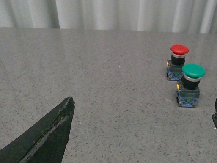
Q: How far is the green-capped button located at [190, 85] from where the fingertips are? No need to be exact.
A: ~20 centimetres.
